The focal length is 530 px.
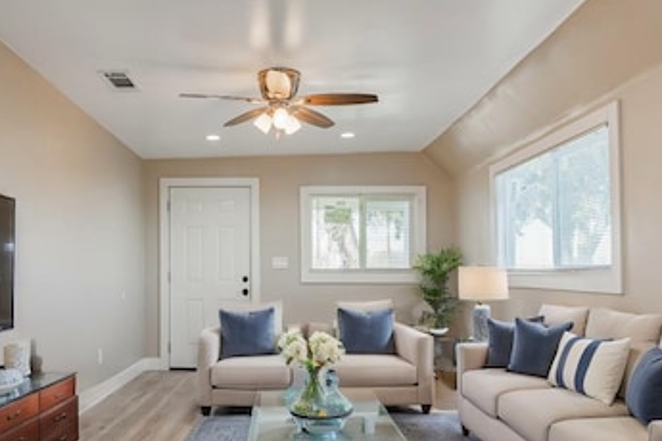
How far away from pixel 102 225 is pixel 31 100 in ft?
5.20

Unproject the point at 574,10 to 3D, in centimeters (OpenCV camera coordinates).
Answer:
(132, -114, 320)

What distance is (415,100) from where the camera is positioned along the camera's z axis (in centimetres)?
471

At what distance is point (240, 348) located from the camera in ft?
14.6

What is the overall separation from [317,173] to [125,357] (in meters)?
3.06

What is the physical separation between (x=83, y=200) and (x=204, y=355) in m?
1.74

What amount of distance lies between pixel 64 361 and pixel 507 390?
3.24m

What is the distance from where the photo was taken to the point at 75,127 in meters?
4.39

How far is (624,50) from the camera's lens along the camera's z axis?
3245 mm

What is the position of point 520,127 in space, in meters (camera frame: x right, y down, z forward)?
(1.54, -0.74, 4.66)

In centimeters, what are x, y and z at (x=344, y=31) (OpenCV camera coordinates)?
(6, -111, 332)

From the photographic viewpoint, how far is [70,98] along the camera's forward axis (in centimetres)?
425

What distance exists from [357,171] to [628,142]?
3.44m

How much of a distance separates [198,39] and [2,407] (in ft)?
7.64

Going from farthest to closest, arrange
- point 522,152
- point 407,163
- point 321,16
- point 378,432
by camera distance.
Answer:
1. point 407,163
2. point 522,152
3. point 321,16
4. point 378,432

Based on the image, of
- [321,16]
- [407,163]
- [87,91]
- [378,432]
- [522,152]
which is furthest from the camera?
[407,163]

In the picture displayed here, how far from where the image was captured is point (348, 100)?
3.45 meters

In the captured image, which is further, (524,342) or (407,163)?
(407,163)

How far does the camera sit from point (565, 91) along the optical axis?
12.8ft

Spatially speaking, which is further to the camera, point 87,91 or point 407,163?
point 407,163

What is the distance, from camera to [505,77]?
4224mm

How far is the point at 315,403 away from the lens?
8.74 feet

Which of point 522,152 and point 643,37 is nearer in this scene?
point 643,37
